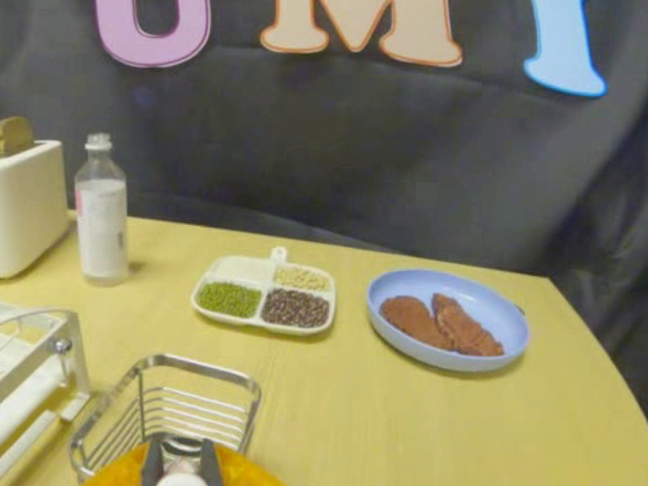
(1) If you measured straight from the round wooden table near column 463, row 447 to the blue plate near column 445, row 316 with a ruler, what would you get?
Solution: It comes to 195 mm.
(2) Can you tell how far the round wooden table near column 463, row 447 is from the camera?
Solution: The round wooden table near column 463, row 447 sits about 322 mm away.
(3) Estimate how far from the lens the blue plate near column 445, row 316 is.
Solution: The depth is 493 mm.
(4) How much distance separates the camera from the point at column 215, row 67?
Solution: I'd estimate 742 mm.
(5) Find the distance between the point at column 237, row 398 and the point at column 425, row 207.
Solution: Roughly 568 mm.
